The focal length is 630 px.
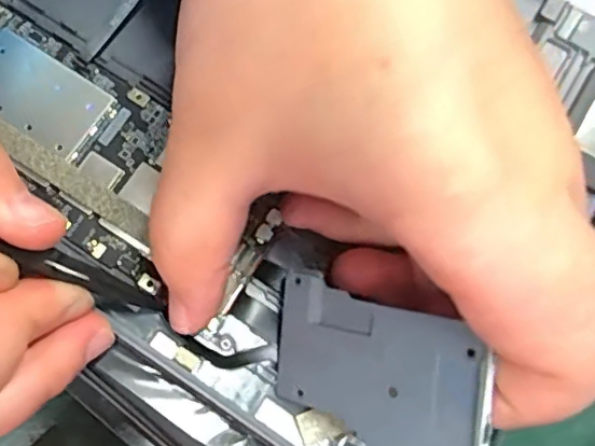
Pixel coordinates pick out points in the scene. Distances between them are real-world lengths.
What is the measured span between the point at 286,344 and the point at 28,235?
6.8 cm

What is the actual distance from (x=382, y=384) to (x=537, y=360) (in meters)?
0.035

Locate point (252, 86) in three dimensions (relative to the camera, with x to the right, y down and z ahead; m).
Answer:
(-0.008, -0.024, 0.113)

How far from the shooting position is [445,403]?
0.130 meters

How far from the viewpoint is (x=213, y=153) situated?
0.122 metres

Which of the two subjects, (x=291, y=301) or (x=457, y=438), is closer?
(x=457, y=438)

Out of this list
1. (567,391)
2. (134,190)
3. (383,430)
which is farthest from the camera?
(134,190)

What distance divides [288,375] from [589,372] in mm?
65

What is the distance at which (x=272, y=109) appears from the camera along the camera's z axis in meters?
0.113

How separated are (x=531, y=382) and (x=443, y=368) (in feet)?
0.057

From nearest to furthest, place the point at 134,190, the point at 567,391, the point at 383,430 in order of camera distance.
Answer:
1. the point at 567,391
2. the point at 383,430
3. the point at 134,190

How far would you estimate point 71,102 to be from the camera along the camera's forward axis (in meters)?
0.164

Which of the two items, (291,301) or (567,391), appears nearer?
(567,391)

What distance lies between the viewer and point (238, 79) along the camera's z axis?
11.4 cm

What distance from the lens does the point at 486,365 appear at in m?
0.125

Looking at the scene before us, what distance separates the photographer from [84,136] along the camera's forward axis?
0.164 metres

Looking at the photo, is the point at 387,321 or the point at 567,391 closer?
the point at 567,391

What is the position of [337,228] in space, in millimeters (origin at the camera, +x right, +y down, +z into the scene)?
(9, 2, 162)

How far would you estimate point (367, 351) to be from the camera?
14.2cm

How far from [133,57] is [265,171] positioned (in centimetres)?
7.6

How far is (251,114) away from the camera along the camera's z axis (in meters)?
0.115

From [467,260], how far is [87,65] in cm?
11.7

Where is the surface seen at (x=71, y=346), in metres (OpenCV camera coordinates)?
(-0.051, 0.028, 0.135)
